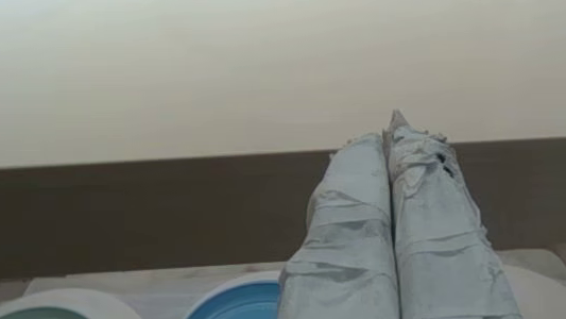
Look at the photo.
Quick one: depth of the surface at (549, 116)? Use cm. Return JSON. Answer: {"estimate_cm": 40.0}
i need the depth for the surface at (101, 70)
Use cm. Return JSON. Answer: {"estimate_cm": 45.9}
what is distance between the surface at (101, 70) and the surface at (251, 180)
Use cm. Return JSON. Answer: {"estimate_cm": 13.9}
Estimate the distance that separates the surface at (166, 54) and the surface at (370, 27). Use cm. Return JSON. Answer: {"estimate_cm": 14.5}
Identify whichever of the surface at (251, 180) and the surface at (87, 49) lies farther from the camera. Return JSON. Answer: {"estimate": "surface at (87, 49)"}
In three-dimensional space, how far apart are the surface at (126, 110) and the surface at (549, 116)? Use cm. Return JSON. Answer: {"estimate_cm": 25.6}
Which sits further from the lens, the surface at (370, 27) or the surface at (126, 110)? Return JSON. Answer: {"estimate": "surface at (370, 27)"}
